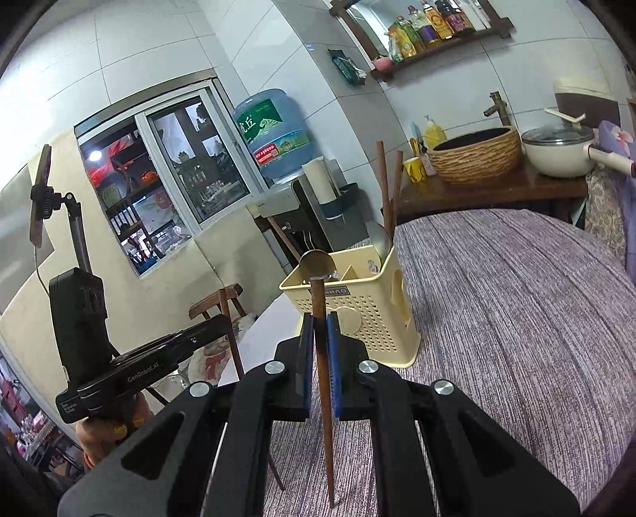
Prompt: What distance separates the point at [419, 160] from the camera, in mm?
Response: 991

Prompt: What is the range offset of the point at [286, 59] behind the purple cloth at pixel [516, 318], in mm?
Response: 566

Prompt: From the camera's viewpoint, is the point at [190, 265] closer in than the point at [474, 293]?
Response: Nope.

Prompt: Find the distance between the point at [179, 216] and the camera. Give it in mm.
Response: 1042

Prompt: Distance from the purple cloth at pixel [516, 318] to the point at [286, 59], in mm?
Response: 1171

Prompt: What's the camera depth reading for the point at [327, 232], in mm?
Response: 972

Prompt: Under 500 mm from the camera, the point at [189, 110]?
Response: Nope.

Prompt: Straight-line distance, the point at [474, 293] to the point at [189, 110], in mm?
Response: 1369

